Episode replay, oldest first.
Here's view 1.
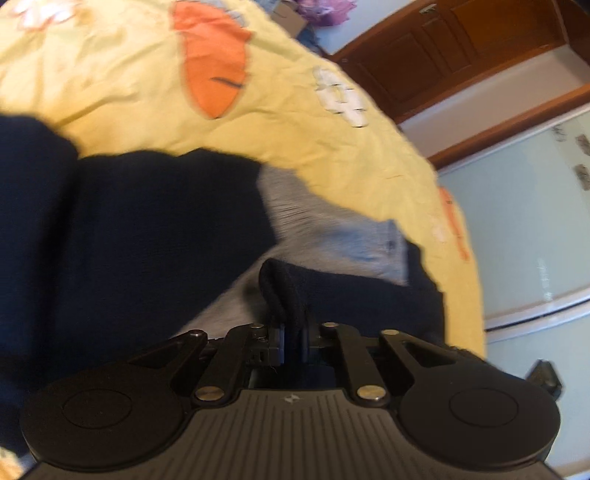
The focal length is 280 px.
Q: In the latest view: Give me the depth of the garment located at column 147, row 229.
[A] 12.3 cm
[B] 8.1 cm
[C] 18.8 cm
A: A
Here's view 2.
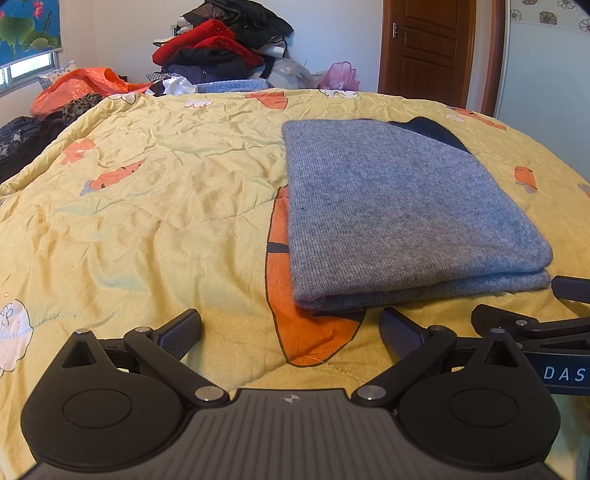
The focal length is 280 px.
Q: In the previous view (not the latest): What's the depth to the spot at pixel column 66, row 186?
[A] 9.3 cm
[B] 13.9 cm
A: A
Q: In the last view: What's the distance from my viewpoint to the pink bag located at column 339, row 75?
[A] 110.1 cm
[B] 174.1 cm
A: B
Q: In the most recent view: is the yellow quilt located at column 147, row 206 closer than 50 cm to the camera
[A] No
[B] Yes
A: B
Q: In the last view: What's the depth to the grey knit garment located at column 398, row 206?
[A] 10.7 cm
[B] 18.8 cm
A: B
